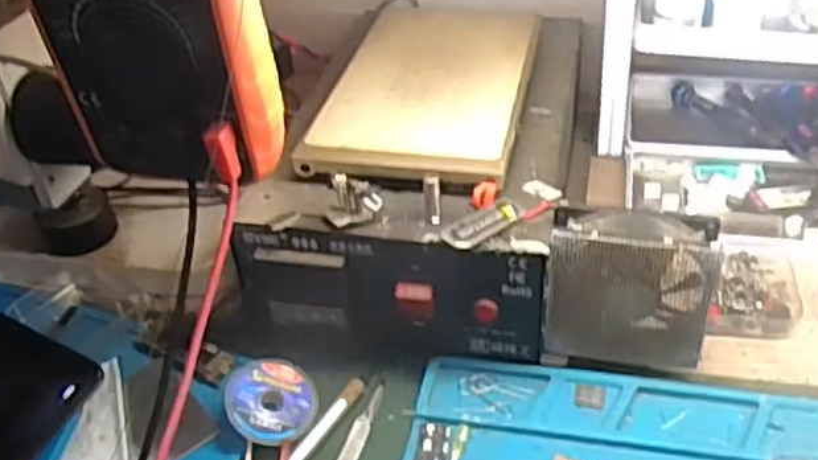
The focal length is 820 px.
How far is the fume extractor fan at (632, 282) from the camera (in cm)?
42.0
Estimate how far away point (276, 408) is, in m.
0.41
